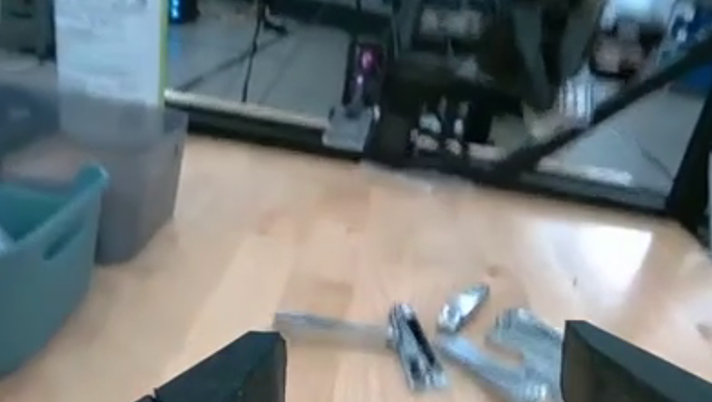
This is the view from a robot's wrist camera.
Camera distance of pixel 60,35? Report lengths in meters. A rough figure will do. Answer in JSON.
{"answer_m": 0.58}
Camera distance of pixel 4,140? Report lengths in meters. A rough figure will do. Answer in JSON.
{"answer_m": 0.50}
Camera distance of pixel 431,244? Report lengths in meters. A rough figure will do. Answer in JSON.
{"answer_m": 0.53}
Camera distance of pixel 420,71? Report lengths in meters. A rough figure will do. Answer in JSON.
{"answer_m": 0.69}
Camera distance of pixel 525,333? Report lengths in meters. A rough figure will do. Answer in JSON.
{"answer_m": 0.40}
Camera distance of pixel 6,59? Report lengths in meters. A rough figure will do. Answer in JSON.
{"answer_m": 3.72}
